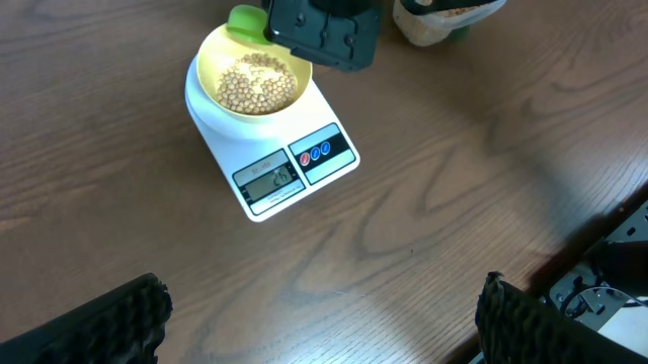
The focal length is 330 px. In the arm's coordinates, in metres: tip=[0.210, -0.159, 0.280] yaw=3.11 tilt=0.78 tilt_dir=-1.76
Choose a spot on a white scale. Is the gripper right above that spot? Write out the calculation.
White scale: pixel (285, 157)
Where the gripper would land: (286, 290)
Error right in the image ≈ -0.010 m
Error up in the image ≈ 0.148 m
Image right, in the arm's axes = (cos(yaw), sin(yaw)) = (cos(3.11), sin(3.11)) = (-1.000, 0.032)
Image up, in the arm's axes = (-sin(yaw), cos(yaw)) = (-0.032, -1.000)
Move = error right × image right + error up × image up = -0.010 × (-1.000, 0.032) + 0.148 × (-0.032, -1.000) = (0.005, -0.148) m
New position = tip + move = (0.210, -0.159) + (0.005, -0.148) = (0.215, -0.307) m
Length of the move = √(0.005² + (-0.148)²) = 0.148 m
Lined up (within 0.02 m)? 0.148 ≥ 0.02, so no
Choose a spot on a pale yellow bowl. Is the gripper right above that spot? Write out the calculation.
Pale yellow bowl: pixel (224, 49)
Where the gripper would land: (286, 290)
Error right in the image ≈ -0.083 m
Error up in the image ≈ 0.255 m
Image right, in the arm's axes = (cos(yaw), sin(yaw)) = (cos(3.11), sin(3.11)) = (-1.000, 0.032)
Image up, in the arm's axes = (-sin(yaw), cos(yaw)) = (-0.032, -1.000)
Move = error right × image right + error up × image up = -0.083 × (-1.000, 0.032) + 0.255 × (-0.032, -1.000) = (0.075, -0.258) m
New position = tip + move = (0.210, -0.159) + (0.075, -0.258) = (0.285, -0.417) m
Length of the move = √(0.075² + (-0.258)²) = 0.269 m
Lined up (within 0.02 m)? 0.269 ≥ 0.02, so no
